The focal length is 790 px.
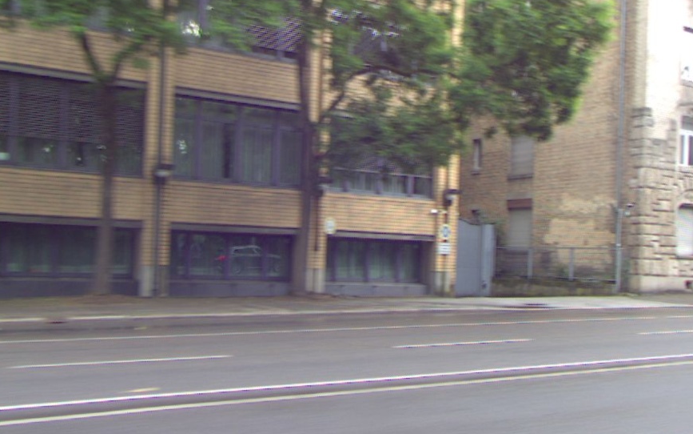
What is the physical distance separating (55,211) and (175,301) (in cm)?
692

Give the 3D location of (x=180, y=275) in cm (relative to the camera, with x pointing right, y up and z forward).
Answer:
(-555, -189, 2579)

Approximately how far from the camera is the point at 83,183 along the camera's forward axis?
23909mm

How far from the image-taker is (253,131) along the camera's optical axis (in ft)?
90.3

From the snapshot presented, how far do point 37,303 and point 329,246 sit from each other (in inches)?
546

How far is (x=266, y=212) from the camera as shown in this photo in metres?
27.2

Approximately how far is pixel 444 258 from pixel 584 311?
1171cm

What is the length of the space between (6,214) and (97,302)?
636 centimetres

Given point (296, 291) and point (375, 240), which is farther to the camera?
point (375, 240)

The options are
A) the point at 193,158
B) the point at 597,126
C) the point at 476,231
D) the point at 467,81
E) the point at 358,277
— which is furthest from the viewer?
the point at 476,231

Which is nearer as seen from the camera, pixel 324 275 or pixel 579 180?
pixel 324 275

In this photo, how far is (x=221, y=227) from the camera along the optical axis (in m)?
27.2

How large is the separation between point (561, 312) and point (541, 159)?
16443mm

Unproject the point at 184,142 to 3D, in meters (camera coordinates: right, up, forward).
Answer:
(-5.49, 2.38, 26.35)

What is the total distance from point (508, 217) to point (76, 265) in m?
20.0

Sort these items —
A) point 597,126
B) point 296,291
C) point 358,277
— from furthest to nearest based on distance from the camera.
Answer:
1. point 597,126
2. point 358,277
3. point 296,291

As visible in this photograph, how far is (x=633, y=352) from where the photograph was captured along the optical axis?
1138 cm

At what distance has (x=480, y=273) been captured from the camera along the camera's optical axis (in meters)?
35.9

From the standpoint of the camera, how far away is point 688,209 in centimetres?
3271

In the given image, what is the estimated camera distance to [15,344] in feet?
37.3

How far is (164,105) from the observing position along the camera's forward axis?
25208 mm

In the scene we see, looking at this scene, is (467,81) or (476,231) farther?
(476,231)

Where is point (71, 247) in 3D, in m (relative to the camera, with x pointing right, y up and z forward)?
(-8.79, -0.91, 24.66)
